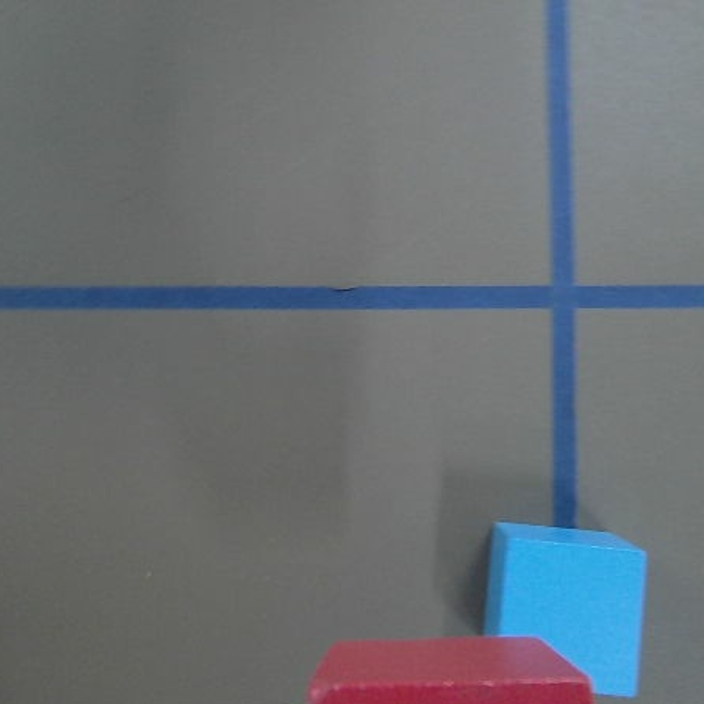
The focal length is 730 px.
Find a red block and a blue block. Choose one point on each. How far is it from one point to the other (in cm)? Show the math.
Red block: at (448, 679), depth ≈ 13.5 cm
Blue block: at (567, 585), depth ≈ 25.3 cm
Gap across the image ≈ 5.4 cm
Depth gap = 25.3 - 13.5 = 11.8 cm
Distance = sqrt(gap across the image^2 + depth gap^2) = sqrt(5.4^2 + 11.8^2) = 13.0 cm
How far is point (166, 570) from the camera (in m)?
0.307
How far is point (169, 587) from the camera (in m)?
0.306
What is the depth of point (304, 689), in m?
0.300
